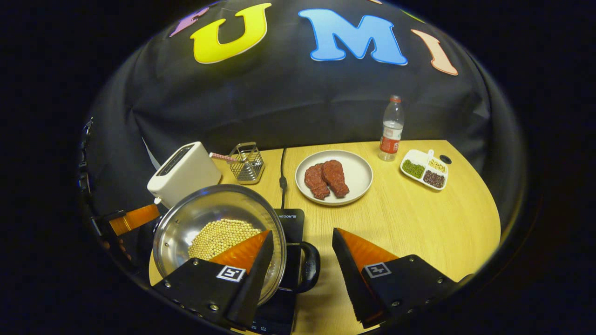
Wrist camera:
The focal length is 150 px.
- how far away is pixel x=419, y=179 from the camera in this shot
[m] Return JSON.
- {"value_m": 0.315}
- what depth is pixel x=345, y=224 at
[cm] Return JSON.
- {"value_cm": 29.8}
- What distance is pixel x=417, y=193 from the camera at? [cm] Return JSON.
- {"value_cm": 30.3}
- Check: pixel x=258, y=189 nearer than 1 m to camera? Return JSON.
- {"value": true}
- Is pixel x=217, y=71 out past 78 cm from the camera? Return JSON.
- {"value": false}
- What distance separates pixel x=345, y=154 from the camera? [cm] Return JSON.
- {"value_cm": 45.6}
